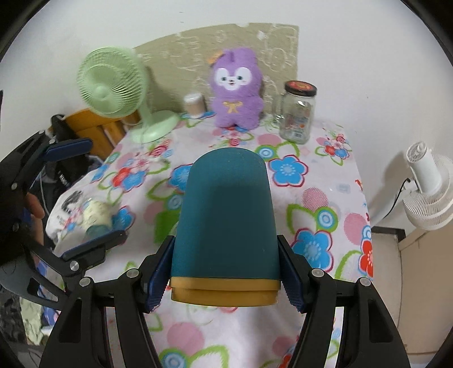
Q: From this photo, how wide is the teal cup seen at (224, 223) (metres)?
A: about 0.058 m
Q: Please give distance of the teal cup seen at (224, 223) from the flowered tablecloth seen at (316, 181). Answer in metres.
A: about 0.295 m
